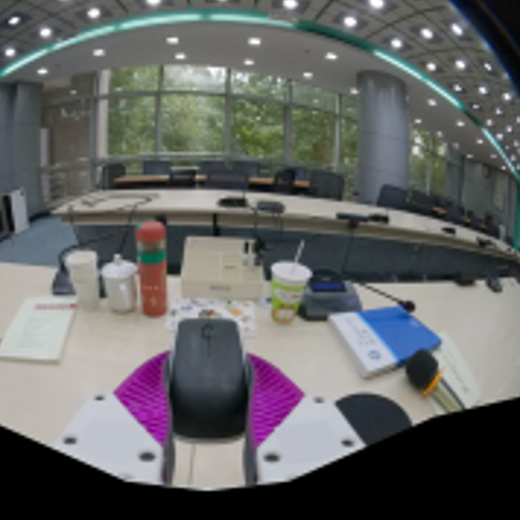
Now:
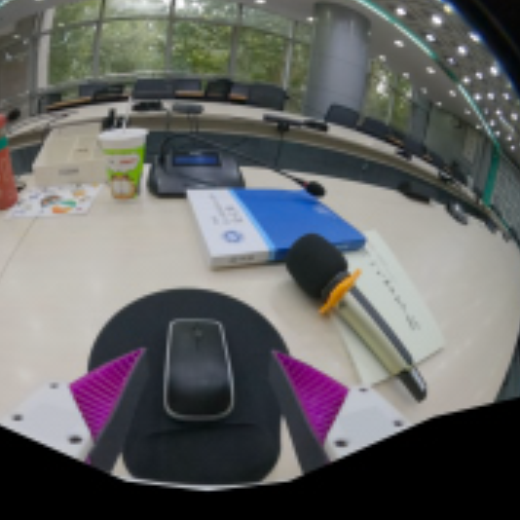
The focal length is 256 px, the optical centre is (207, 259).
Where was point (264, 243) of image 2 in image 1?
[391, 357]
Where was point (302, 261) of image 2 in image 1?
[417, 367]
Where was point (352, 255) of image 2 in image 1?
[433, 354]
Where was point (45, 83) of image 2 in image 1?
[105, 151]
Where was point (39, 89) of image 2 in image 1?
[100, 157]
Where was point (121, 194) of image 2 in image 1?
[283, 319]
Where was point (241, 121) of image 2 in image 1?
[317, 219]
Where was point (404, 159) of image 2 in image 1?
[450, 235]
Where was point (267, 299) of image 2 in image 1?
[395, 392]
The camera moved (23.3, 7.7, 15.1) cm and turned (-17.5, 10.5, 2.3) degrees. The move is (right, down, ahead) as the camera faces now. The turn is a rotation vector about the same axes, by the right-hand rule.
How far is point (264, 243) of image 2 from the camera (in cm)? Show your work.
In image 1: (391, 357)
Lens distortion: too large to triangulate
Depth by eye ≈ 36.4 cm
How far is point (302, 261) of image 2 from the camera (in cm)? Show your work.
In image 1: (417, 367)
Lens distortion: too large to triangulate
Depth by eye ≈ 30.3 cm
